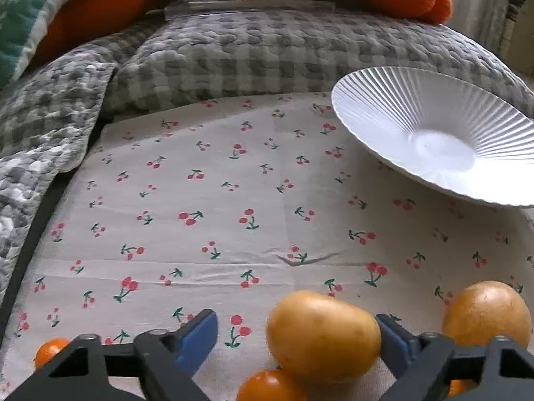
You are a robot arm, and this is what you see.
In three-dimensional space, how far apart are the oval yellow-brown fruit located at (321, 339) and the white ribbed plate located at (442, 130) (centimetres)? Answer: 26.0 cm
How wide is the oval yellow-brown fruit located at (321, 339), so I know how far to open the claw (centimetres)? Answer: 4.6 cm
